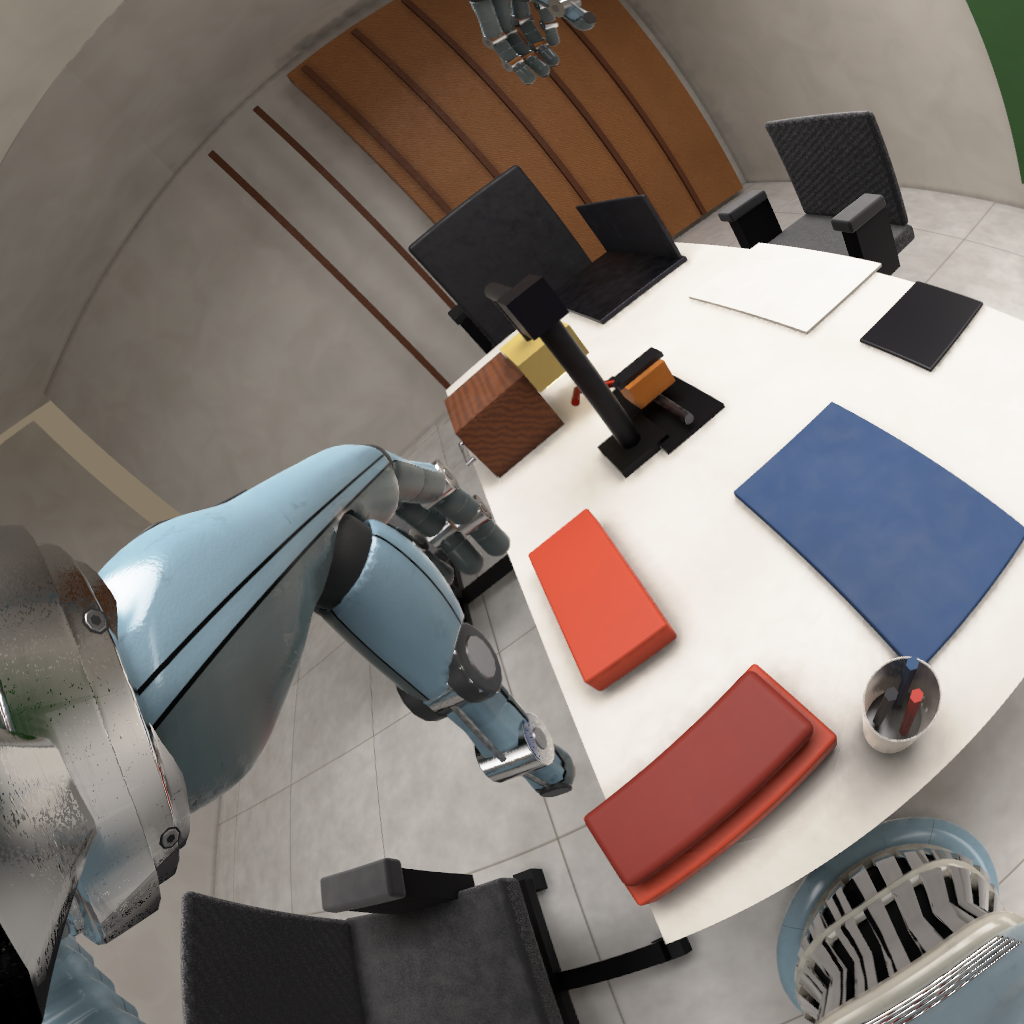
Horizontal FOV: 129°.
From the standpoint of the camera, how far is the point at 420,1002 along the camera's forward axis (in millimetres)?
523

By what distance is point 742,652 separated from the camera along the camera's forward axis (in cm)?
48.0

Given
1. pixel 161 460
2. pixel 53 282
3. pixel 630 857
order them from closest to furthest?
pixel 630 857, pixel 53 282, pixel 161 460

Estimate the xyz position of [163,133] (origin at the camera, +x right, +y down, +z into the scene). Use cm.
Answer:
(-226.1, -245.6, 157.3)

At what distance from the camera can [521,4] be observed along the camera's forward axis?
0.765 ft

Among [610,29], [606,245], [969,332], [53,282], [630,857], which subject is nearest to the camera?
[630,857]

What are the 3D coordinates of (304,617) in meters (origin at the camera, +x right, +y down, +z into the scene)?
(-0.038, 0.019, 0.076)

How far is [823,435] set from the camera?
55.4 centimetres

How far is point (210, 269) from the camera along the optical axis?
104.43 inches

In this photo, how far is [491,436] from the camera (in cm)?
101.7

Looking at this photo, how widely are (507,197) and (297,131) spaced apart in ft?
7.422

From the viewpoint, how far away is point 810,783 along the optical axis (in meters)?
0.335

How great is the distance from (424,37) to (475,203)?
85.19 inches

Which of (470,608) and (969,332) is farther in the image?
(470,608)

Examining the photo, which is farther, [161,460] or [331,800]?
[161,460]

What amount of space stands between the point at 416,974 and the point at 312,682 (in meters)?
2.281

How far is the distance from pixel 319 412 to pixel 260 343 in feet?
2.579

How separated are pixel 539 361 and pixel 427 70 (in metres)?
3.123

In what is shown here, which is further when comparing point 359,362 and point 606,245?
point 359,362

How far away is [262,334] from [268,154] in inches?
58.08

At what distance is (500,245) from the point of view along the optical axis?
1.734 meters

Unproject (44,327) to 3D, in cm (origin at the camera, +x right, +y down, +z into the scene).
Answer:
(-358.9, -141.6, 194.3)

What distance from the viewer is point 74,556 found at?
2539mm
